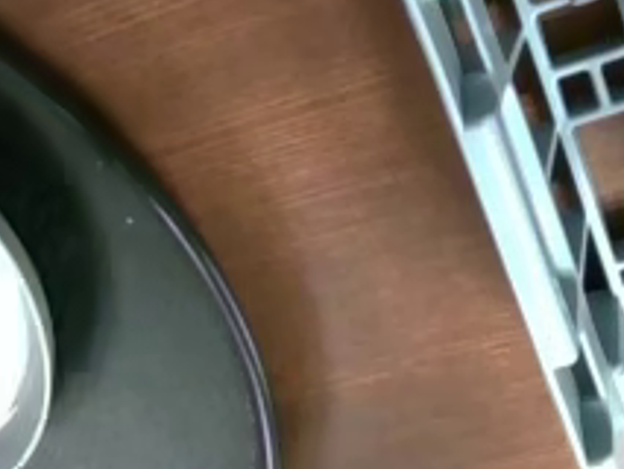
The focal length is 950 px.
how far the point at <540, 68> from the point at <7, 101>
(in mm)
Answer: They're about 185 mm apart.
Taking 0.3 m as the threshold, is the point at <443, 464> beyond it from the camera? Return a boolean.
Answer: true
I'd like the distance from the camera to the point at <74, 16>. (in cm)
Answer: 32.9 cm.
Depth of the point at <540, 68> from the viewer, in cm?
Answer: Around 27.5 cm.
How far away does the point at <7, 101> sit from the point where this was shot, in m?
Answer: That's 0.345 m.
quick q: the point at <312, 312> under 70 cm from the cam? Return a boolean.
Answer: true
